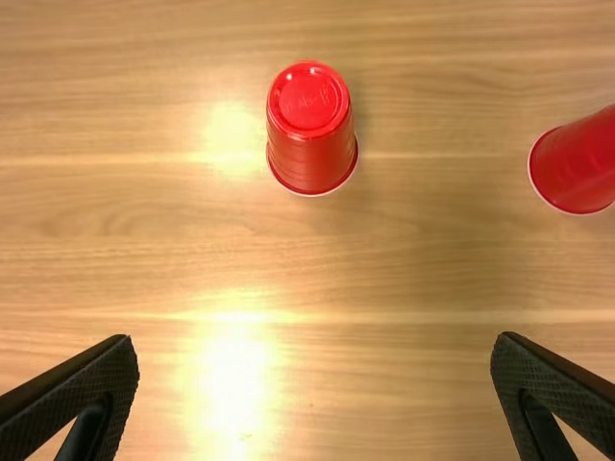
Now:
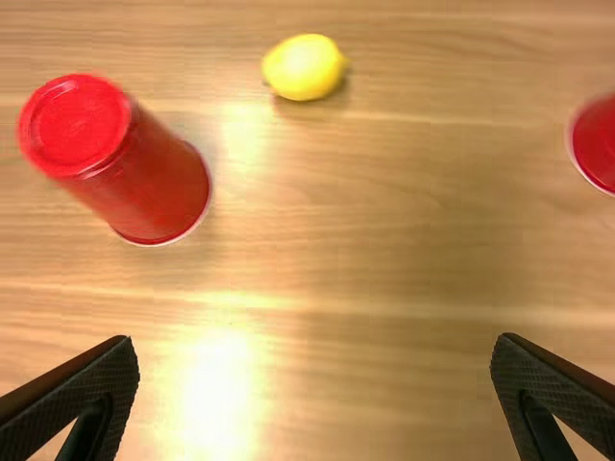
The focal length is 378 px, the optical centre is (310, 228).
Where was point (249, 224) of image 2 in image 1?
[267, 255]
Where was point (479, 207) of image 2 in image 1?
[454, 230]
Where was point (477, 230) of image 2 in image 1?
[453, 248]
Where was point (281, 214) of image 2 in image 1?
[292, 245]
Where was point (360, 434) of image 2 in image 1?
[366, 416]
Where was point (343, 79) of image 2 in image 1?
hidden
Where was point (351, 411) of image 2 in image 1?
[357, 399]
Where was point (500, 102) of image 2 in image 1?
[470, 136]
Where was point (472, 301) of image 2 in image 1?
[450, 307]
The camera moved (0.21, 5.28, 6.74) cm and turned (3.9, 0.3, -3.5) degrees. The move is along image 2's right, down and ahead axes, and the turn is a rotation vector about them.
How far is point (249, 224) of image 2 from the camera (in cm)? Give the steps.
Same point in image 1: (267, 255)
Lens distortion: small
With the camera's turn undone = (267, 255) rotated by (-3.9, -0.3, 3.5) degrees = (262, 278)
Shift in y = 278 - 224 = 54 px
Pixels from centre = 278 - 228 = 50 px
Depth = (focal length · move down - pixels from centre · move ahead) / shift = (378 · 5.28 - 50 · 6.74) / 54 = (1995.84 - 337) / 54 = 1658.84 / 54 = 30.7 cm
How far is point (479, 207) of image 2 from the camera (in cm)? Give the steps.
Same point in image 1: (454, 230)
Lens distortion: small
With the camera's turn undone = (454, 230) rotated by (-3.9, -0.3, 3.5) degrees = (451, 264)
Shift in y = 264 - 207 = 57 px
Pixels from centre = 264 - 228 = 36 px
Depth = (focal length · move down - pixels from centre · move ahead) / shift = (378 · 5.28 - 36 · 6.74) / 57 = (1995.84 - 242.64) / 57 = 1753.2 / 57 = 30.8 cm
